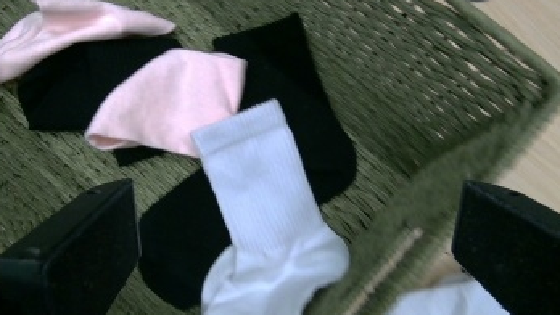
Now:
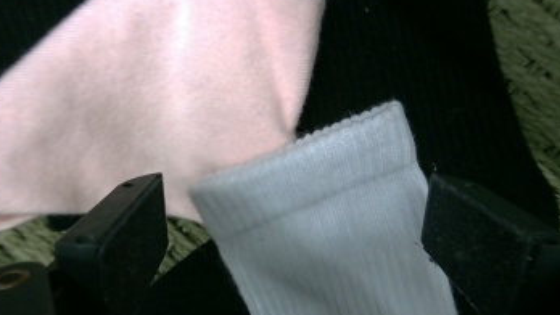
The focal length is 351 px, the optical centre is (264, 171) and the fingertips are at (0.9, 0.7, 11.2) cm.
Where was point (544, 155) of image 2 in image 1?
[347, 126]
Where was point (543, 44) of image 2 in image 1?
[341, 82]
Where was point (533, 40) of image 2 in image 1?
[337, 80]
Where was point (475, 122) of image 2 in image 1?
[314, 112]
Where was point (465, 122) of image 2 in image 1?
[309, 111]
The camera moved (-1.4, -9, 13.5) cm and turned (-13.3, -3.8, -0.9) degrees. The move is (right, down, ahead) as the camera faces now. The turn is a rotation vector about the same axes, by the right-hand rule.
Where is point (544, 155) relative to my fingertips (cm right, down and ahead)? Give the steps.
In image 1: (347, 126)
Lens distortion: small
Corrected for the turn = (347, 126) rotated by (13.3, 3.8, 0.9) degrees = (379, 39)
Disparity in x = 379 - 544 = -165 px
Pixels from centre = 379 - 264 = 115 px
Depth = (focal length · move right - pixels from centre · move ahead) / disparity = (351 · (-1.4) - 115 · 13.5) / (-165) = (-491.4 - 1552.5) / (-165) = -2043.9 / (-165) = 12.4 cm
Right of the camera = (x - centre x) · depth / focal length = (544 - 264) · 12.4 / 351 = 9.9 cm
Down from the camera = (y - centre y) · depth / focal length = (155 - 171) · 12.4 / 351 = -0.6 cm
From the fingertips = (right, down, depth) - fingertips = (9.9, -0.6, 12.4) - (0.9, 0.7, 11.2) = (9.0, -1.3, 1.2) cm
Between the fingers? no
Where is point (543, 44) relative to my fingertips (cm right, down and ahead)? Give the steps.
In image 1: (341, 82)
Lens distortion: small
Corrected for the turn = (341, 82) rotated by (13.3, 3.8, 0.9) degrees = (377, -13)
Disparity in x = 377 - 543 = -166 px
Pixels from centre = 377 - 264 = 113 px
Depth = (focal length · move right - pixels from centre · move ahead) / disparity = (351 · (-1.4) - 113 · 13.5) / (-166) = (-491.4 - 1525.5) / (-166) = -2016.9 / (-166) = 12.2 cm
Right of the camera = (x - centre x) · depth / focal length = (543 - 264) · 12.2 / 351 = 9.7 cm
Down from the camera = (y - centre y) · depth / focal length = (44 - 171) · 12.2 / 351 = -4.4 cm
From the fingertips = (right, down, depth) - fingertips = (9.7, -4.4, 12.2) - (0.9, 0.7, 11.2) = (8.8, -5.1, 1.0) cm
Between the fingers? no
